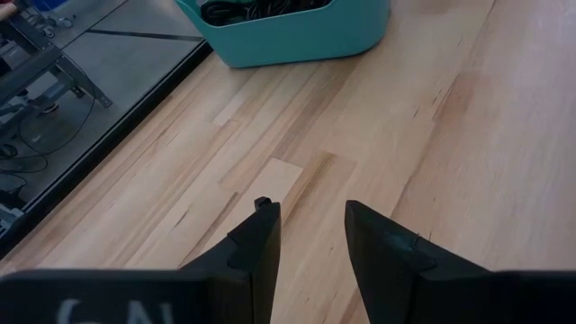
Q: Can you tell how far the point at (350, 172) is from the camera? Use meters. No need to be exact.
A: 0.28 meters
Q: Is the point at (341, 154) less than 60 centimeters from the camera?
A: yes
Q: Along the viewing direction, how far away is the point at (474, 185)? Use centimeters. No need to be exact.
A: 23 centimeters
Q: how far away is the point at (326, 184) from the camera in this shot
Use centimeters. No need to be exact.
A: 28 centimeters
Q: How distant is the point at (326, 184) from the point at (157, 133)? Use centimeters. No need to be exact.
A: 27 centimeters
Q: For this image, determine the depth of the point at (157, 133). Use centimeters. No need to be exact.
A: 41 centimeters
